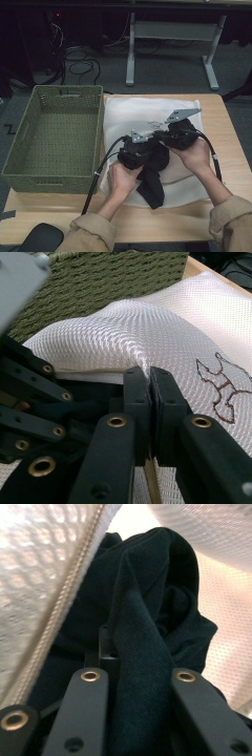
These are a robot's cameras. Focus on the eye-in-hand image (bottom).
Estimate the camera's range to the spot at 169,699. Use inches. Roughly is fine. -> 3
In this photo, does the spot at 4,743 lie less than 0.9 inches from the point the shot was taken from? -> Nope.
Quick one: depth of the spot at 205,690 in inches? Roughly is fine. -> 3
